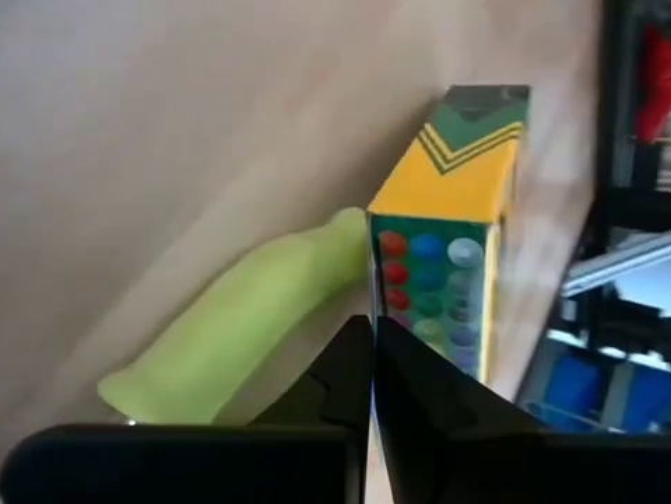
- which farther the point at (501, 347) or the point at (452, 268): point at (501, 347)
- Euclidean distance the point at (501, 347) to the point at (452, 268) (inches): 9.3
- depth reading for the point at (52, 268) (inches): 3.0
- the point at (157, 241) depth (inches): 3.6
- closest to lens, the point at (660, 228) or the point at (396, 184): point at (396, 184)
